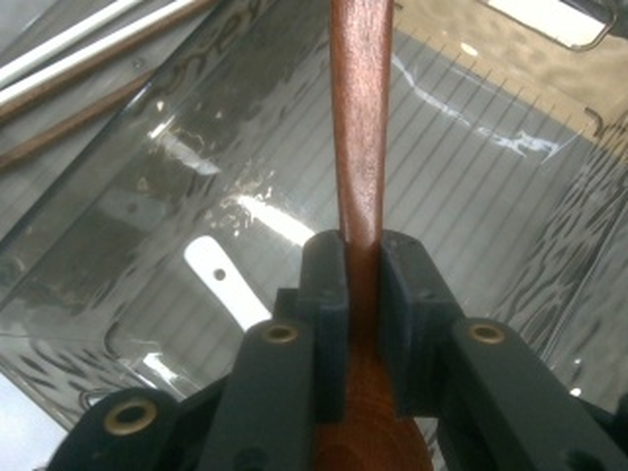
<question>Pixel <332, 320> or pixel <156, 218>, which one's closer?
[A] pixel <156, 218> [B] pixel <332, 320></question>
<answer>B</answer>
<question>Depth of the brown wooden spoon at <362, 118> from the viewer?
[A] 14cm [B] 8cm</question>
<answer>B</answer>
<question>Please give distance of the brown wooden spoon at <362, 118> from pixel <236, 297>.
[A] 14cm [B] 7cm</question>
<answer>A</answer>
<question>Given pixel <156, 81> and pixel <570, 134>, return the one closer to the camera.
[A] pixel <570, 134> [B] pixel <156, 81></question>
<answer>B</answer>
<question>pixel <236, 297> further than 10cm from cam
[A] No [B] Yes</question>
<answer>B</answer>
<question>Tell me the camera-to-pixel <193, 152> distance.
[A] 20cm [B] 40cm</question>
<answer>A</answer>
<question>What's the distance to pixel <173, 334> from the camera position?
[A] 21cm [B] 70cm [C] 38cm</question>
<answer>A</answer>
